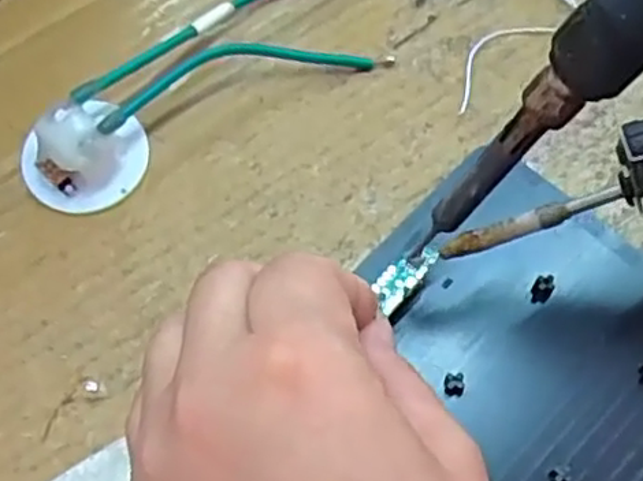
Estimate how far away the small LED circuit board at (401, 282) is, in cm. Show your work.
Endpoints: (437, 250), (380, 310)
True size ≈ 2.5 cm
Apparent size = √((437 − 380)² + (310 − 250)²) = 83 px
Focal length ≈ 820 px
Distance = focal length × true size ÷ apparent size = 820 × 2.5 ÷ 83 = 24.7 cm
